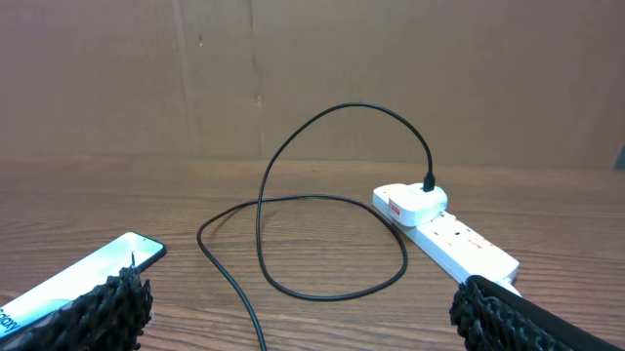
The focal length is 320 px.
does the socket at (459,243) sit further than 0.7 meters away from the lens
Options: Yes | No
No
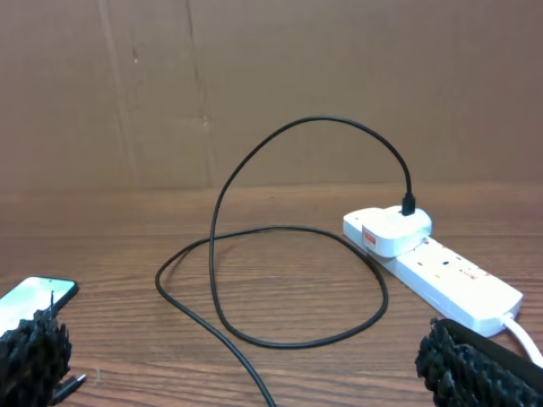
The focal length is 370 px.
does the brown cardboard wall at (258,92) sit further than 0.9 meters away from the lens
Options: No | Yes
No
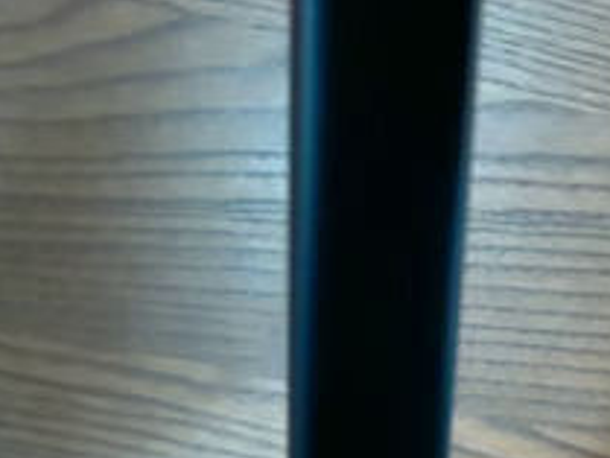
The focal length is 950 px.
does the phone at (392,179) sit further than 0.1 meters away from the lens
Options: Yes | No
No
